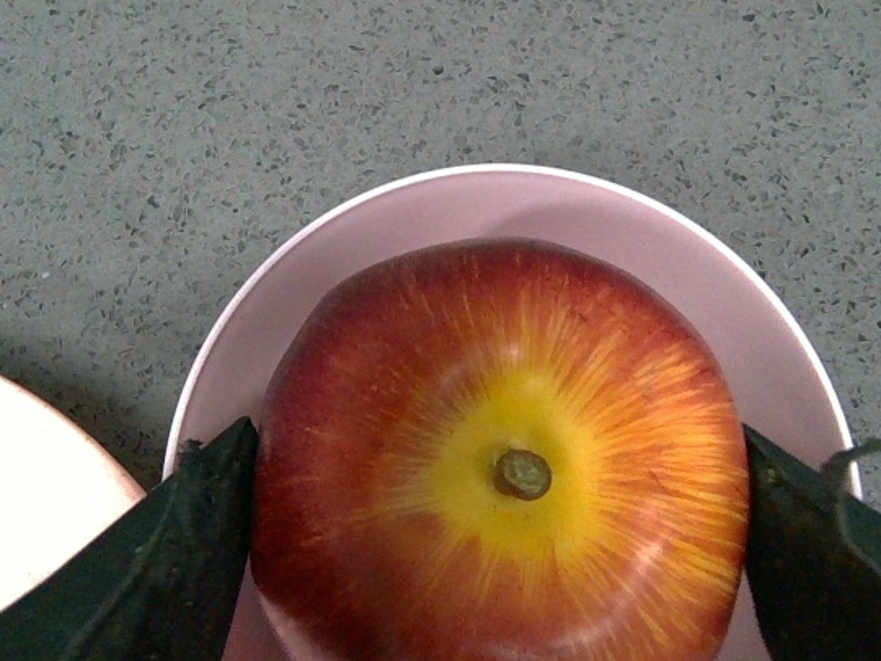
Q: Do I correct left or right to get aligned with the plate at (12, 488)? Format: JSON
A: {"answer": "left"}
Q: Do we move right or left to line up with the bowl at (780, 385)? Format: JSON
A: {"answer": "right"}
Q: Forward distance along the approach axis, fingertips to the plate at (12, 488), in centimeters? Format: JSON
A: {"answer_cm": 2.2}
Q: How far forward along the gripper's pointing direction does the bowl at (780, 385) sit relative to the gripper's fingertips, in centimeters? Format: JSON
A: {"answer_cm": 1.5}
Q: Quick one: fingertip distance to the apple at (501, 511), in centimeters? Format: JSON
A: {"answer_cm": 2.3}
